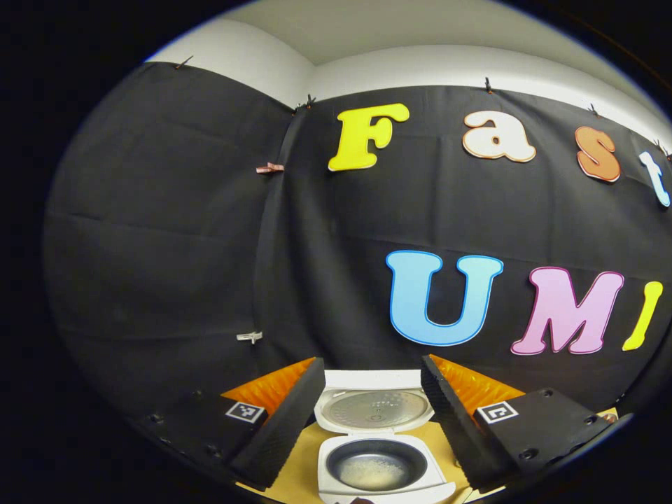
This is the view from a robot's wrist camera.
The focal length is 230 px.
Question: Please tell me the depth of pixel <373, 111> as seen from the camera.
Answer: 70.6 centimetres

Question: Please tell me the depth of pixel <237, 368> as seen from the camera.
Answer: 69.1 centimetres

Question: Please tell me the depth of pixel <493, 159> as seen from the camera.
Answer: 48.6 centimetres

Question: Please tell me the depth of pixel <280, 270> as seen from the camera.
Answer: 79.7 centimetres

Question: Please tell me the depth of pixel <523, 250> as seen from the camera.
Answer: 43.5 centimetres

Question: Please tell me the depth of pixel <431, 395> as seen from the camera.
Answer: 10.1 centimetres

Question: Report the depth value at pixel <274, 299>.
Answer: 78.8 centimetres

